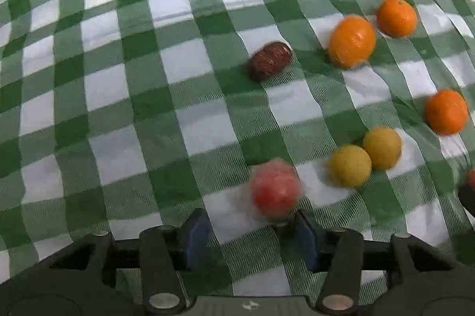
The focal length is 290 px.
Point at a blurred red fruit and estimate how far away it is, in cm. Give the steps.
Position in the image: (276, 194)
Edges: (257, 211), (291, 165)
Span in pixels = sqrt((291 - 257)**2 + (211 - 165)**2) = 57 px
True span ~ 3.1 cm
Depth = focal length * true span / span in pixels = 290 * 3.1 / 57 = 15.8 cm
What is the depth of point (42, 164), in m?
0.162
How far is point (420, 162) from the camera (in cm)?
18.2
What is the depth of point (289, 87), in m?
0.197
